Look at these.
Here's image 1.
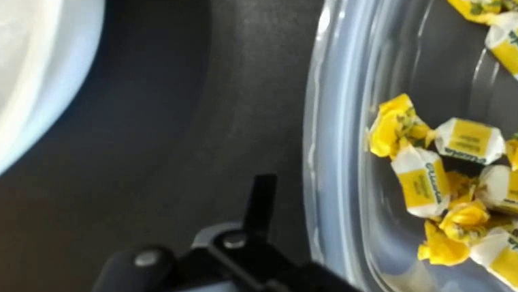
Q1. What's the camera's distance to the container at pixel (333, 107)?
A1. It's about 142 mm away.

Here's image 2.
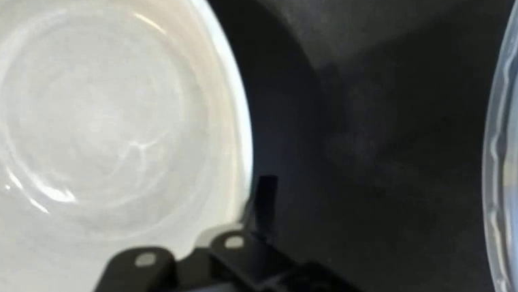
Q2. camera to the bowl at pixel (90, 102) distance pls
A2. I'd estimate 221 mm.

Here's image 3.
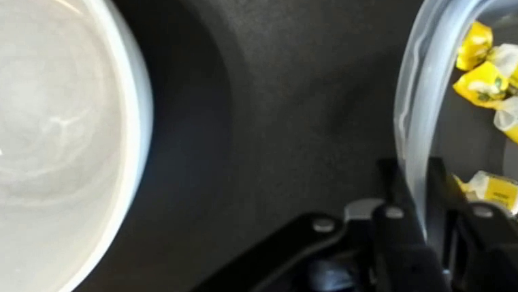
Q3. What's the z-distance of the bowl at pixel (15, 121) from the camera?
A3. Around 247 mm.

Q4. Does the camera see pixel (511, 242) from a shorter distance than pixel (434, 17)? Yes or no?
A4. Yes

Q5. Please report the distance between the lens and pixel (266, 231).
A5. 243 mm.

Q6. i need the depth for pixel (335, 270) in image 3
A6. Close to 119 mm.

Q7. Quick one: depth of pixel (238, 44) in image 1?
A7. The camera is 189 mm from pixel (238, 44) in image 1.

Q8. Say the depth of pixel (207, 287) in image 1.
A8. Roughly 114 mm from the viewpoint.

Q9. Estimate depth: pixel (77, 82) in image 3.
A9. Pixel (77, 82) in image 3 sits about 239 mm away.

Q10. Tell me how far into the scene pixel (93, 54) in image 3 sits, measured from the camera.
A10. It's about 234 mm away.

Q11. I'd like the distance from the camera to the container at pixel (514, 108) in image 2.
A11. That's 149 mm.

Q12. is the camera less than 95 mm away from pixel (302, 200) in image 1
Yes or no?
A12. No

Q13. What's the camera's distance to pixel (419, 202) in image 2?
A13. The camera is 205 mm from pixel (419, 202) in image 2.

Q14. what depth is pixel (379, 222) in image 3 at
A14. Close to 123 mm.

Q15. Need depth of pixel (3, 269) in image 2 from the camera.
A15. Maybe 204 mm.

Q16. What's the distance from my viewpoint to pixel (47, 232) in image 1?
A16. Roughly 210 mm.

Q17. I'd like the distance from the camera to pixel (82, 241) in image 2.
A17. Roughly 224 mm from the viewpoint.

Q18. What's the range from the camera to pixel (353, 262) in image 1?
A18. It's roughly 155 mm from the lens.

